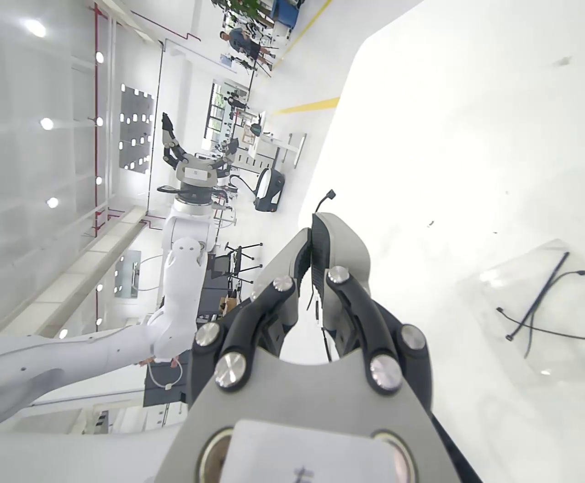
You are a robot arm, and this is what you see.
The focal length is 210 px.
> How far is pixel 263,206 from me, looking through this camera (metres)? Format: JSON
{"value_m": 3.142}
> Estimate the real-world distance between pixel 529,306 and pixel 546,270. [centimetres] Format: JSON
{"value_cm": 3.9}
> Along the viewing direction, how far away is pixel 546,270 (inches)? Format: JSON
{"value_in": 7.6}
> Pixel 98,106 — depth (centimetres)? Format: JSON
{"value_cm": 559.6}
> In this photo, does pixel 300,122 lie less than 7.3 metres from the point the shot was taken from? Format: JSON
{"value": true}
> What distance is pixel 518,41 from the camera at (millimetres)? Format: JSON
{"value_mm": 243}
